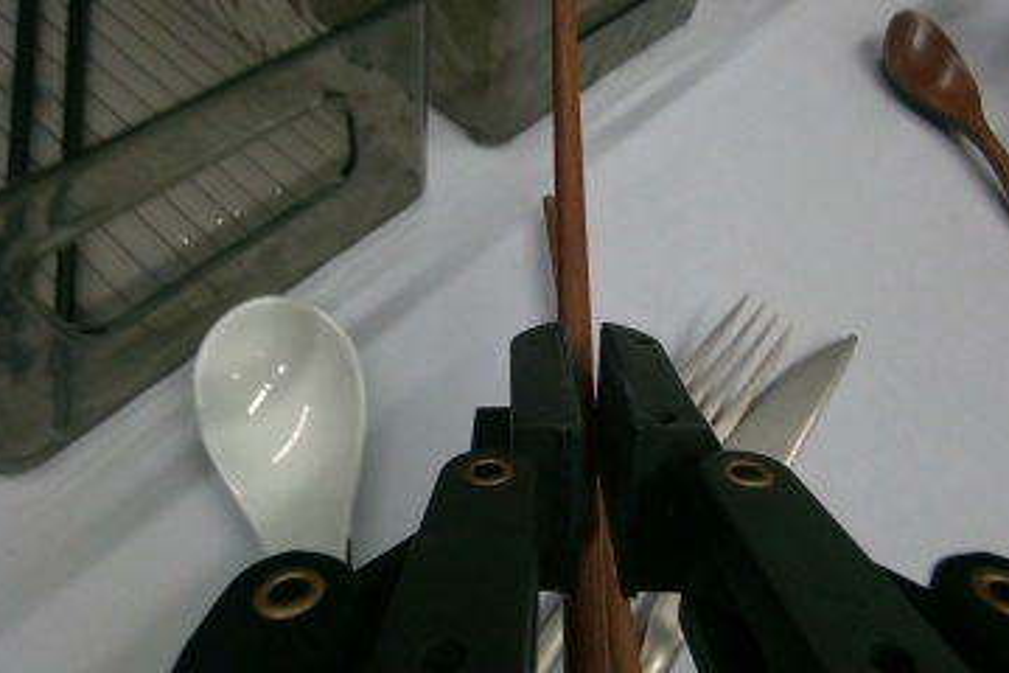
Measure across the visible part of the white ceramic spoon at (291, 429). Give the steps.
True size ~ 4.0 cm
Endpoints: (200, 429), (362, 429)
Size in pixels = 362 - 200 = 162 px
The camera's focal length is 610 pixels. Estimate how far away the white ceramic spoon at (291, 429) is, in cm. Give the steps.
Distance = focal length * true size / size in pixels = 610 * 4.0 / 162 = 15.1 cm
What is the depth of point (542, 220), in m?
0.22
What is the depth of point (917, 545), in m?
0.18
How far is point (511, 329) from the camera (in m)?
0.20
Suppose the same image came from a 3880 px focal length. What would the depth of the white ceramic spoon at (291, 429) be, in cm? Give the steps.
Distance = focal length * true size / size in pixels = 3880 * 4.0 / 162 = 95.8 cm
